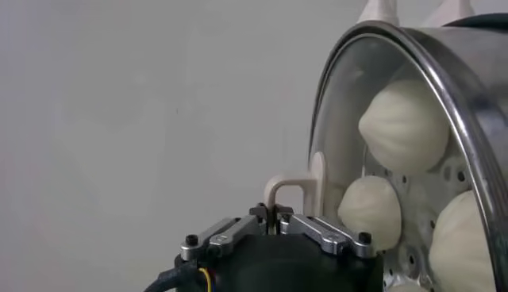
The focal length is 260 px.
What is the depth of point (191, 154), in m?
0.529
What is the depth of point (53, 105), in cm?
52.9
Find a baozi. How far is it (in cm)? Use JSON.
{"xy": [402, 126], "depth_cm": 19.1}
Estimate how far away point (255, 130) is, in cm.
52.9
